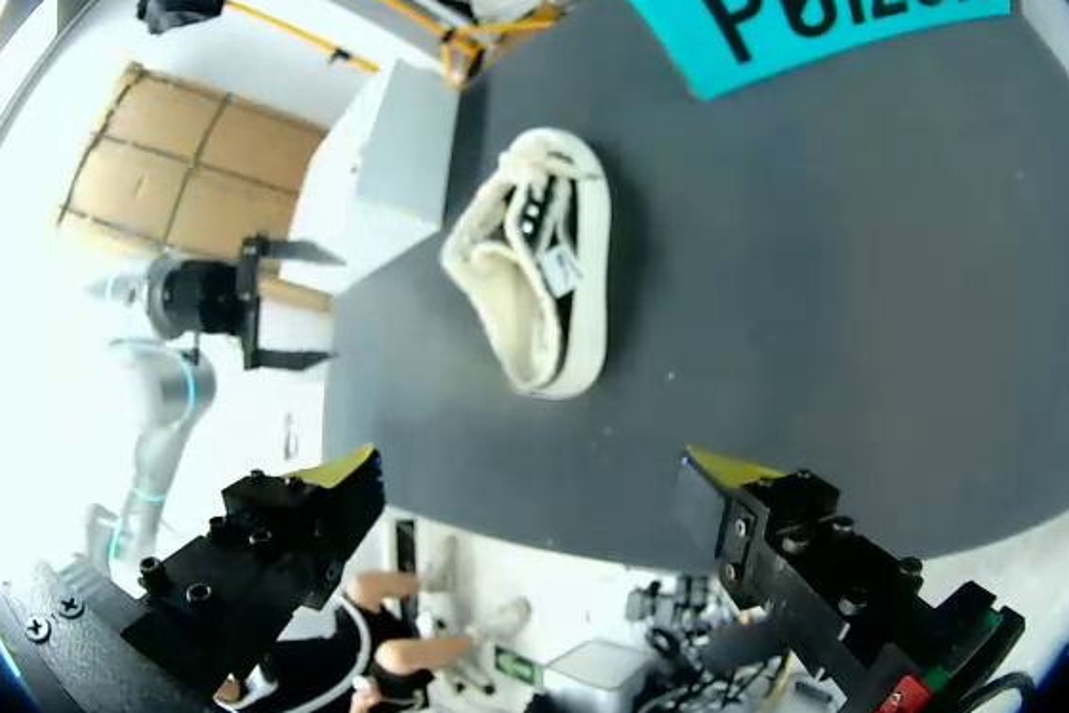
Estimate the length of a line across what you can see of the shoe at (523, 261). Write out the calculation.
Physical size ~ 13.8 cm
Opposite edges: (440, 258), (606, 265)
Size in pixels = sqrt((606 - 440)**2 + (265 - 258)**2) = 166 px
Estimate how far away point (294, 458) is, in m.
1.256
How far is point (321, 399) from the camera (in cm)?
115.0
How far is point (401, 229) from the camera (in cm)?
54.8
